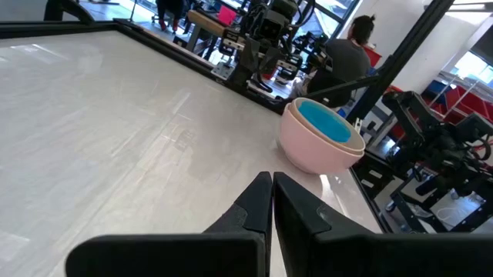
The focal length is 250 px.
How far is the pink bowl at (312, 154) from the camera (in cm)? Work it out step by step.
Physical size ≈ 14.9 cm
Edges: (281, 126), (344, 169)
Size in the image = √((344 - 281)² + (169 - 126)²) = 76 px
Depth = focal length × physical size / size in the image = 250 × 14.9 / 76 = 49.0 cm
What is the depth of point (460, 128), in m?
1.106
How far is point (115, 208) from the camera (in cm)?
25.3
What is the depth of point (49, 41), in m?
0.466
